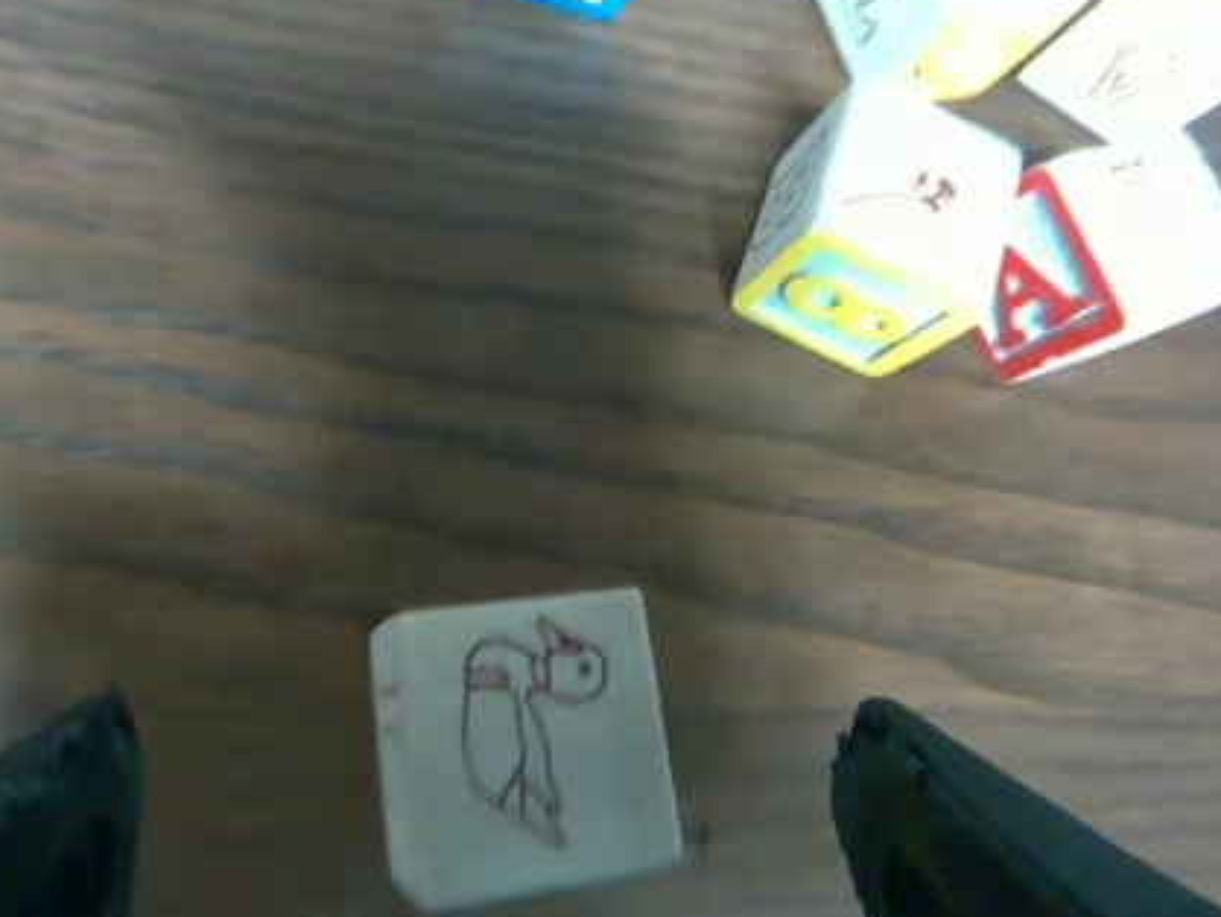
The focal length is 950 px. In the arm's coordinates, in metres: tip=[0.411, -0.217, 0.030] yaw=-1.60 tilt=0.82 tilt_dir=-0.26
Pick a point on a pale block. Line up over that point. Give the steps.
Pale block: at (883, 220)
Spot straight below the gripper: (463, 748)
Offset right in the picture ≈ 0.062 m
Offset up in the picture ≈ 0.074 m
Picture right, in the arm's axes = (cos(yaw), sin(yaw)) = (cos(-1.60), sin(-1.60)) = (-0.029, -1.000)
Picture up, in the arm's axes = (-sin(yaw), cos(yaw)) = (1.000, -0.029)
Move = offset right · picture right + offset up · picture up = 0.062 · (-0.029, -1.000) + 0.074 · (1.000, -0.029) = (0.072, -0.064) m
New position = tip + move = (0.411, -0.217) + (0.072, -0.064) = (0.483, -0.281) m
Length of the move = √(0.072² + (-0.064)²) = 0.096 m
Lined up before the move (within 0.02 m)? 0.096 ≥ 0.02, so no
